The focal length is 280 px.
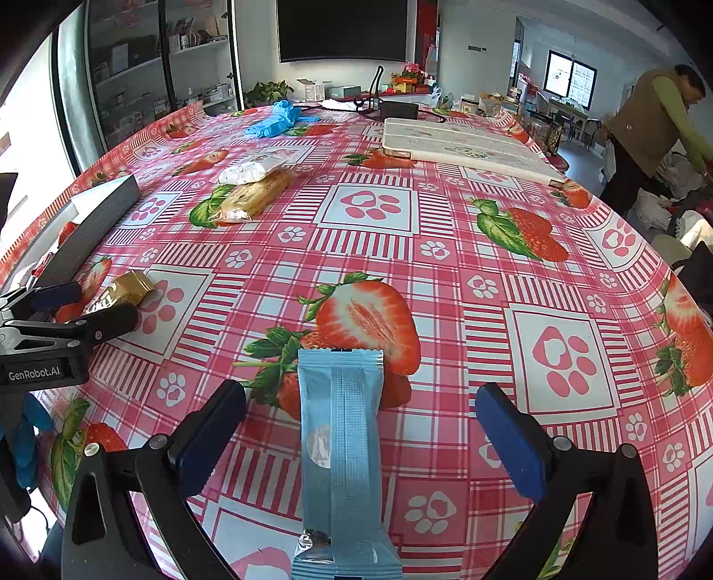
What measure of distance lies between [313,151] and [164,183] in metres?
0.21

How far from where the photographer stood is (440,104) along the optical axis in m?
2.73

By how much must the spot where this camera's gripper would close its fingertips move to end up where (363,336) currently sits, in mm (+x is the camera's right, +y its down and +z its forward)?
(1, -21, 4)

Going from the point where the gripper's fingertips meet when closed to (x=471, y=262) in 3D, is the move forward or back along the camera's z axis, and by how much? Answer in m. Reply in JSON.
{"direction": "forward", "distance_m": 0.038}

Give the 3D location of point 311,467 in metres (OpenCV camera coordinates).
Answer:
(-0.017, 0.056, 0.082)

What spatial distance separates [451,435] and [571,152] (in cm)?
457.9

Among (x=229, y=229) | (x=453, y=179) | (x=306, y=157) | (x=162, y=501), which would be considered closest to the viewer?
(x=162, y=501)

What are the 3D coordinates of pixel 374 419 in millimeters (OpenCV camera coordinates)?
(5, 42, 95)

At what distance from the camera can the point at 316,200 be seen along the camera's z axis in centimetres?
21.2

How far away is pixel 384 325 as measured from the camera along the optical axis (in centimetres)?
13.7

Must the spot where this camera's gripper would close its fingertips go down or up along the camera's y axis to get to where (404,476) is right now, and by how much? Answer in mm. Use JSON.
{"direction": "down", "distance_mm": 30}

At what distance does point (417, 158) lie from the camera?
27.7cm

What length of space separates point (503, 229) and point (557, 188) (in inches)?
7.35

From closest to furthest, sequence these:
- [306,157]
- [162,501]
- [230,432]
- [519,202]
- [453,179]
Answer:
[162,501], [230,432], [519,202], [453,179], [306,157]

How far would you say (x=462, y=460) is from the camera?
93mm

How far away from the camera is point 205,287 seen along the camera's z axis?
0.15 meters

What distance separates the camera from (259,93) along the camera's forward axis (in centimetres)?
151.3

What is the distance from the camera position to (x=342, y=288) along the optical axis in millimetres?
153

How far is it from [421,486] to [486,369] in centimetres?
6.3

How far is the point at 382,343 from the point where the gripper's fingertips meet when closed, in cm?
2.1

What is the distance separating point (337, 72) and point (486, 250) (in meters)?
2.79

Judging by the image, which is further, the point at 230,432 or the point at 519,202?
the point at 519,202

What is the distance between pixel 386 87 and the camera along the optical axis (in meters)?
2.40

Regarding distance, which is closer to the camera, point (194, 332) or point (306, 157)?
point (194, 332)

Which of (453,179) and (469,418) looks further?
(453,179)

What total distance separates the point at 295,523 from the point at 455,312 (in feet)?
0.41

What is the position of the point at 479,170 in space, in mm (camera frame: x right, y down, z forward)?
(142, -159, 275)
